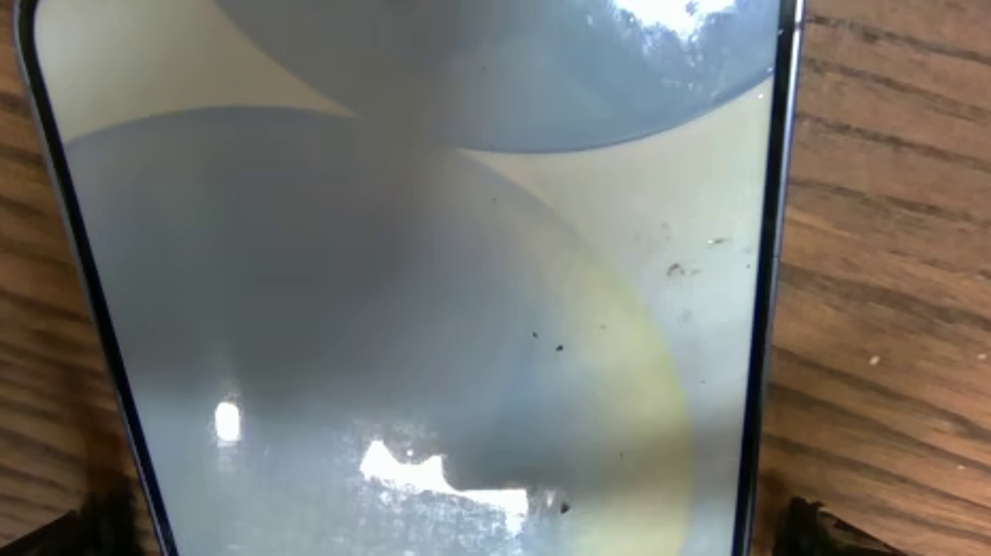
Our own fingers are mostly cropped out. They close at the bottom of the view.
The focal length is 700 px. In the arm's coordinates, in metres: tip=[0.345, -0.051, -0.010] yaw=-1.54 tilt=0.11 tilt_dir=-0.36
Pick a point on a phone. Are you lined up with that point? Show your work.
Phone: at (416, 128)
Where the gripper would land: (450, 543)
Error right in the picture ≈ -0.004 m
Error up in the picture ≈ 0.056 m
Picture right, in the arm's axes = (cos(yaw), sin(yaw)) = (cos(-1.54), sin(-1.54)) = (0.031, -1.000)
Picture up, in the arm's axes = (-sin(yaw), cos(yaw)) = (1.000, 0.031)
Move = error right × picture right + error up × picture up = -0.004 × (0.031, -1.000) + 0.056 × (1.000, 0.031) = (0.056, 0.006) m
Goal = tip + move = (0.345, -0.051) + (0.056, 0.006) = (0.401, -0.045) m
Distance to move = √(0.056² + 0.006²) = 0.056 m
Lined up (within 0.02 m)? 0.056 ≥ 0.02, so no
